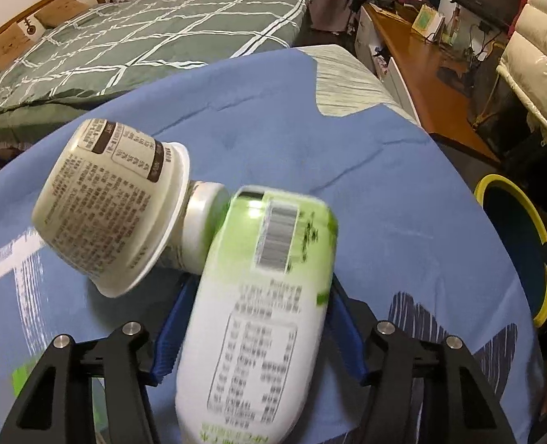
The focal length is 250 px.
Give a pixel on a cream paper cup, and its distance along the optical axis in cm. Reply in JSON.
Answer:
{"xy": [106, 206], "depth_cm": 7.7}

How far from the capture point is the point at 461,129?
1.703 feet

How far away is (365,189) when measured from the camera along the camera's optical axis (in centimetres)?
16.7

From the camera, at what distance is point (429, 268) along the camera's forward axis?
5.67 inches

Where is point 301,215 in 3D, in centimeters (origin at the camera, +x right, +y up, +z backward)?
(1.0, 0.2, -9.3)

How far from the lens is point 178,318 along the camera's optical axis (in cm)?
8.1

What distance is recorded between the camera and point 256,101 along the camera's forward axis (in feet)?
0.631

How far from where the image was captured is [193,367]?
0.066m

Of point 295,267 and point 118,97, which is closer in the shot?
point 295,267

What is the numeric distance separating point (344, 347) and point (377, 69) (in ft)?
4.254

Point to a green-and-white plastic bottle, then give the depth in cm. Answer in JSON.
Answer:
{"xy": [257, 328], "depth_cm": 7.4}

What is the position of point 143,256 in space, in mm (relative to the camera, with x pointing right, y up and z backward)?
(-51, -14, -89)

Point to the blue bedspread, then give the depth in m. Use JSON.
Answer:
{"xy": [400, 202], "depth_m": 0.166}

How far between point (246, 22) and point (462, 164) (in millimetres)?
913

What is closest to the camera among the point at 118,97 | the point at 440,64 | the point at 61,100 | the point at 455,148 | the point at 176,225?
the point at 176,225

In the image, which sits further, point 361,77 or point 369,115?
point 361,77

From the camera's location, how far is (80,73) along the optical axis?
0.603m

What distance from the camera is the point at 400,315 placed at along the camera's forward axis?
129 mm

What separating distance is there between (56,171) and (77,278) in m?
0.094

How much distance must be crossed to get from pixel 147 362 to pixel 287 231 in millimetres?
64
